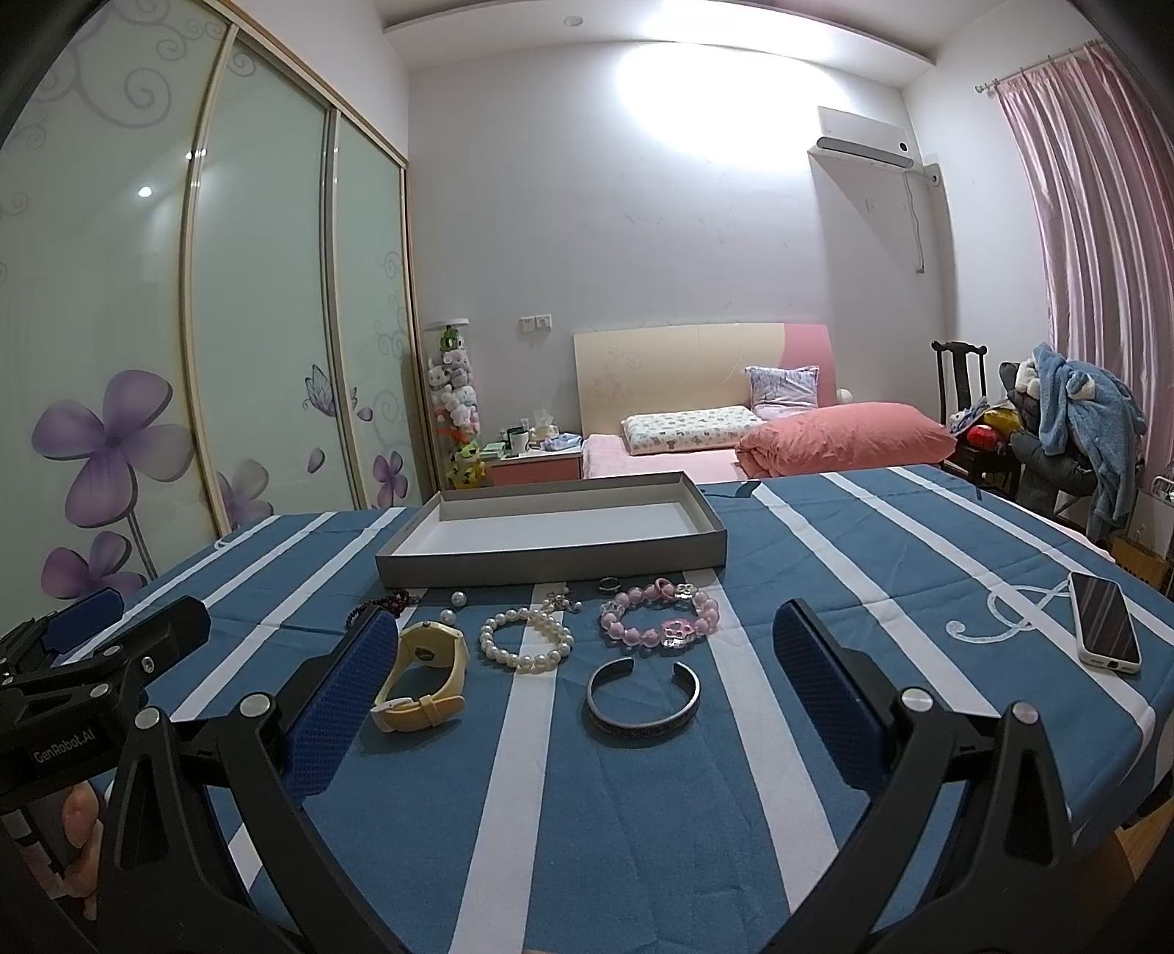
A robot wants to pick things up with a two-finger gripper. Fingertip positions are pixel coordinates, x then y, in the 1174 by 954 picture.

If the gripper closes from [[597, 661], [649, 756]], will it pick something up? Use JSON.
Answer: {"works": true}

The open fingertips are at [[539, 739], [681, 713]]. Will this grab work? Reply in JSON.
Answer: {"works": false, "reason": "finger_hits_object"}

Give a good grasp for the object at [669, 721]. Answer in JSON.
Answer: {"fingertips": [[569, 701], [718, 691]]}

